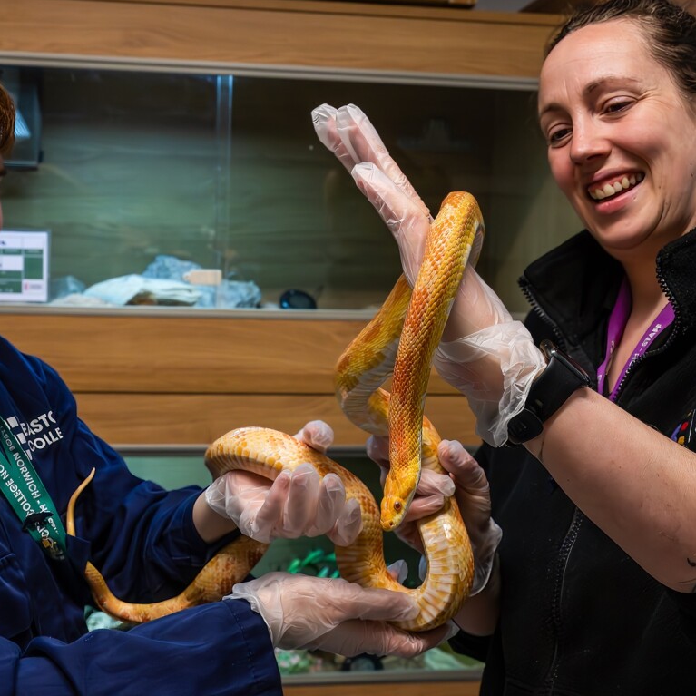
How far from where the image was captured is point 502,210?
290 centimetres

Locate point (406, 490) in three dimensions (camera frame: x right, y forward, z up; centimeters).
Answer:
(7, 111, -17)

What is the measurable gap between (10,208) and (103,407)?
0.67 m

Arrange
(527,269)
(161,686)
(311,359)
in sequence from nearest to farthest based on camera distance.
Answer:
1. (161,686)
2. (527,269)
3. (311,359)

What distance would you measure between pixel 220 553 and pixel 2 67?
5.57 feet

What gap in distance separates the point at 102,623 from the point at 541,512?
5.28ft

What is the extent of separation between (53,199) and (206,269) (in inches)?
18.9

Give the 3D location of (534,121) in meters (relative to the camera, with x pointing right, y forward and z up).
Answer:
(0.54, 2.71, 0.65)

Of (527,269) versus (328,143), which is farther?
(527,269)

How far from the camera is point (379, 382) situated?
120cm

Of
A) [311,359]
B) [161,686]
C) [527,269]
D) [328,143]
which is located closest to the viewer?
[161,686]

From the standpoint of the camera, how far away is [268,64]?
97.0 inches

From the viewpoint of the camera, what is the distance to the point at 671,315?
1.32 metres

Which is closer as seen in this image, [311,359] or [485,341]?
[485,341]

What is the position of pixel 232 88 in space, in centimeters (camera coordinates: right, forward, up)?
(-32, 262, 73)

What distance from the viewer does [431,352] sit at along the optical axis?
3.36 feet

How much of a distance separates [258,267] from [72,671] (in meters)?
1.96

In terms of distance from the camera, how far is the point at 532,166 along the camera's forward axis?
9.45ft

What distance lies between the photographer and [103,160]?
107 inches

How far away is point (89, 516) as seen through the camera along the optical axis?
4.42ft

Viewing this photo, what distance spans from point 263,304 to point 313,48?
73cm

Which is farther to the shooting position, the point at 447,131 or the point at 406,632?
the point at 447,131

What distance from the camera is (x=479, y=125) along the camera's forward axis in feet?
9.11
